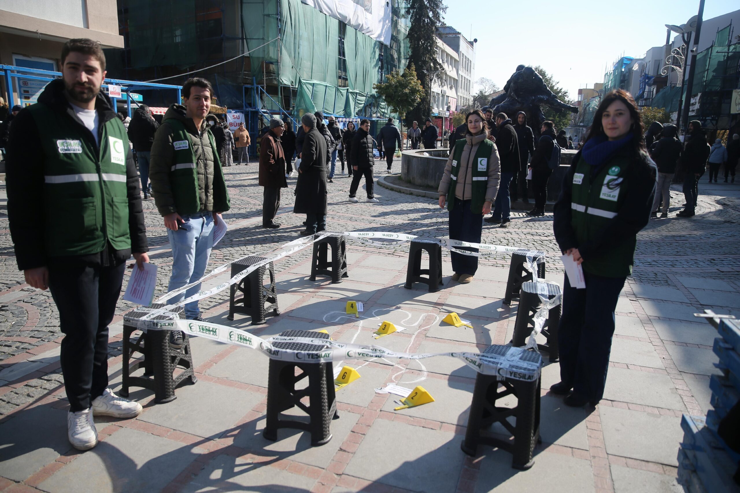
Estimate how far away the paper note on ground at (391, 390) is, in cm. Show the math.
Opposite edges: (376, 388), (410, 393)
True size across the line of sight: about 24.3 cm
Apparent size = sqrt((410 - 376)^2 + (393 - 388)^2) = 34 px
Focal length: about 500 px
Distance = focal length * true size / apparent size = 500 * 24.3 / 34 = 357.4 cm
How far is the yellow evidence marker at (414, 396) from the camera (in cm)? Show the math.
Opposite edges: (394, 409), (433, 398)
True size across the line of sight: about 28.0 cm
Apparent size = sqrt((433 - 394)^2 + (409 - 398)^2) = 41 px
Distance = focal length * true size / apparent size = 500 * 28.0 / 41 = 341.5 cm
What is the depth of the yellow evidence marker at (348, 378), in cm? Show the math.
Opposite edges: (335, 389), (360, 375)
True size across the line of sight: about 21.1 cm
Apparent size = sqrt((360 - 335)^2 + (389 - 375)^2) = 29 px
Distance = focal length * true size / apparent size = 500 * 21.1 / 29 = 363.8 cm
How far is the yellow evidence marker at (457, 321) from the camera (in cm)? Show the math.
Opposite edges: (445, 316), (472, 328)
True size across the line of sight: about 28.8 cm
Apparent size = sqrt((472 - 445)^2 + (328 - 316)^2) = 30 px
Distance = focal length * true size / apparent size = 500 * 28.8 / 30 = 480.0 cm
